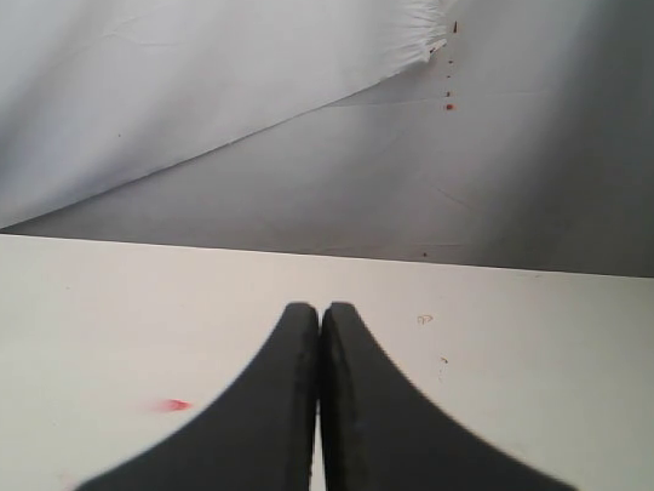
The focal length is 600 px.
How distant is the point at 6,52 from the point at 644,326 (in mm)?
875

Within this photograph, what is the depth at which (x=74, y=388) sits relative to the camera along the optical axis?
476 millimetres

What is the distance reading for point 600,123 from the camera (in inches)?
34.47

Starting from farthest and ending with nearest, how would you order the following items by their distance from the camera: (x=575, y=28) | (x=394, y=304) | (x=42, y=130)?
(x=42, y=130) → (x=575, y=28) → (x=394, y=304)

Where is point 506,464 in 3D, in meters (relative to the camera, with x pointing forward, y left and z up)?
(0.065, -0.019, -0.023)

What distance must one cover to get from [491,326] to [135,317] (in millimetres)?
339

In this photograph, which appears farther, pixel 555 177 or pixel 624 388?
pixel 555 177

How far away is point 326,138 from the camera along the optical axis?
0.90 meters

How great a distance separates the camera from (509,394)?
495 millimetres

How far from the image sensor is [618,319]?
609 mm

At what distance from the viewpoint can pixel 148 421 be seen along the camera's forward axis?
0.45 m

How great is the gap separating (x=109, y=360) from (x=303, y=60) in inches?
20.25

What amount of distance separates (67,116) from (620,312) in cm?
77.7

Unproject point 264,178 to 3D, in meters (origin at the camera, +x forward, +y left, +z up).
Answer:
(0.926, 0.098, 0.104)

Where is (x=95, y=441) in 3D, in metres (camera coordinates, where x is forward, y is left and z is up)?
(0.426, 0.162, -0.137)

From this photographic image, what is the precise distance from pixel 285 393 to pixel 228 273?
0.58 metres

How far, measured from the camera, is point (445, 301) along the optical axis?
618mm

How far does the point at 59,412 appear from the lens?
450 mm

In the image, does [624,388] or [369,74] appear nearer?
[624,388]

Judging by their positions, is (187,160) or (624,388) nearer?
(624,388)

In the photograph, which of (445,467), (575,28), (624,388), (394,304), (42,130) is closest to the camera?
(445,467)

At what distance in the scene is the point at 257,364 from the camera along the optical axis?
91mm

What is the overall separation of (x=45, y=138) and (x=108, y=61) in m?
0.16
